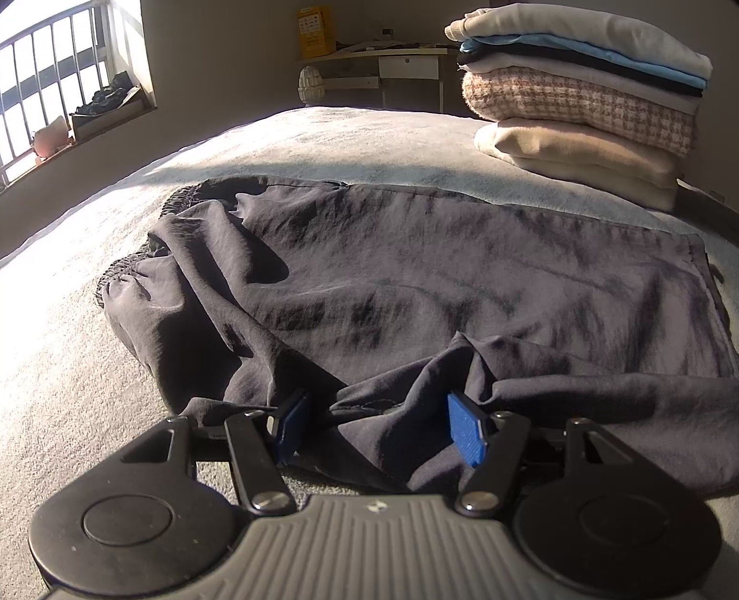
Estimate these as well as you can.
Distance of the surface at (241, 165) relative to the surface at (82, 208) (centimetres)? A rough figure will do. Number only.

38

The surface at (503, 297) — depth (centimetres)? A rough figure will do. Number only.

21

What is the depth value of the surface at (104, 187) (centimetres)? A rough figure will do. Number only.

110

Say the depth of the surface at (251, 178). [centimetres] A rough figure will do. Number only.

32

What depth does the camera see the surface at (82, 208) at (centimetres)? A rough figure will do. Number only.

53

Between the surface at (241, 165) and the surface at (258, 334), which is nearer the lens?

surface at (258, 334)

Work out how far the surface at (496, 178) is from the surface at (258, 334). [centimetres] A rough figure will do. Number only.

33

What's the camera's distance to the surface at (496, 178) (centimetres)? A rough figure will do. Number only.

38

